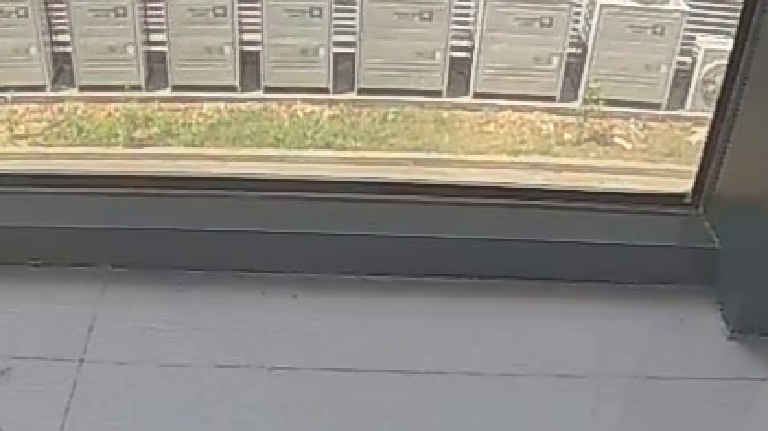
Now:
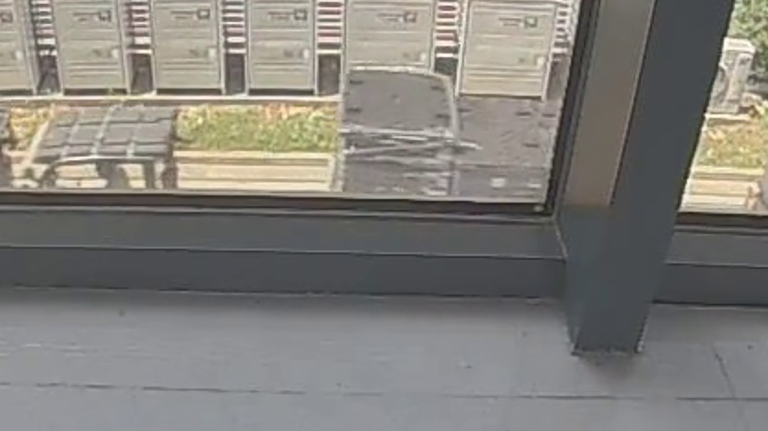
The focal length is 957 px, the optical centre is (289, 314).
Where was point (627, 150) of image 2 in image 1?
out of view
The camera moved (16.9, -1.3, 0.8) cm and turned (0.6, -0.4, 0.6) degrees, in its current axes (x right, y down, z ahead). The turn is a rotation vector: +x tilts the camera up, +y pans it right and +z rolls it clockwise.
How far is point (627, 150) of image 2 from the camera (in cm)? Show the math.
In image 1: out of view, so can't triangulate
Depth ≈ 76.0 cm
